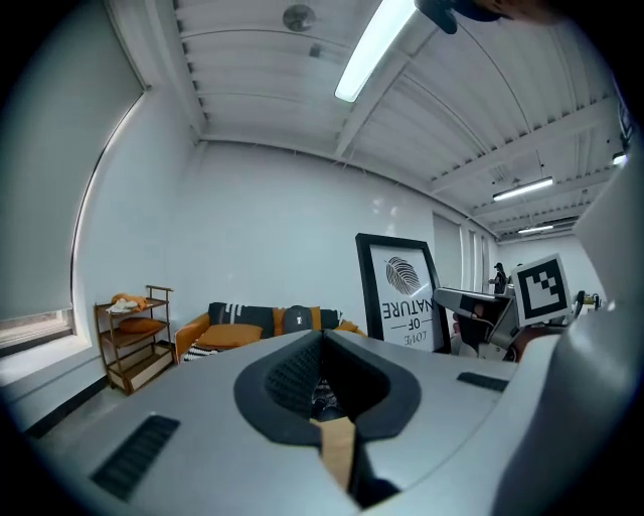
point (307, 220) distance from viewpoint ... 2.37m
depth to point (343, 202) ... 2.58m
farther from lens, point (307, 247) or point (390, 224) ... Point (390, 224)
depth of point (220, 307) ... 1.80m
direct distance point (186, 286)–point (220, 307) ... 0.62m
